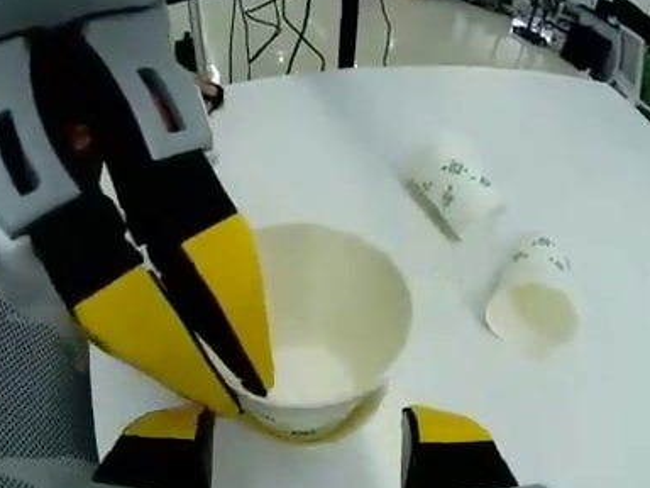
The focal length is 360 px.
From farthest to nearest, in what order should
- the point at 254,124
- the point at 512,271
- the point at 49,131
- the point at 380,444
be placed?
the point at 254,124 > the point at 512,271 > the point at 380,444 > the point at 49,131

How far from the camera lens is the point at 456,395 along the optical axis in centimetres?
22.5

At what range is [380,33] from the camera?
8.530ft

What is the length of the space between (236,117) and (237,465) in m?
0.37

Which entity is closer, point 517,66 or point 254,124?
point 254,124

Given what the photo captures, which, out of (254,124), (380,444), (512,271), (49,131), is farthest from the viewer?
(254,124)

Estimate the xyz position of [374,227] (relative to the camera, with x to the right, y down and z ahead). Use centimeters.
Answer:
(4.4, -1.4, 31.3)

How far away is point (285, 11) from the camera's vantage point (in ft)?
9.45

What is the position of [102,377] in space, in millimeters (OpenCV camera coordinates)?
(-162, 100, 211)

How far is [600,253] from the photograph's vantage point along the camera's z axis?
31.7 cm

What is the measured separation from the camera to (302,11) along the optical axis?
113.76 inches

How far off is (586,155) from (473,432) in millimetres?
552

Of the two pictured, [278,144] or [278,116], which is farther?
[278,116]

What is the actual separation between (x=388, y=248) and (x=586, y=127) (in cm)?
52.1

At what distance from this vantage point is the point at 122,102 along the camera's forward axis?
0.08 meters

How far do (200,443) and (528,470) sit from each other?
0.784 feet

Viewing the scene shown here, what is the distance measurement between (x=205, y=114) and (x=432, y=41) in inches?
124.61

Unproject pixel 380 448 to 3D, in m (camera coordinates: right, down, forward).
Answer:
(0.037, 0.132, 0.202)

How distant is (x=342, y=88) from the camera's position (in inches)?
18.33

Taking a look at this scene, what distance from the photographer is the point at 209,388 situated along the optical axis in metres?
0.08

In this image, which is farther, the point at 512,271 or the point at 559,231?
the point at 559,231

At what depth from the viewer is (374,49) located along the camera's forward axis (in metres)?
2.35
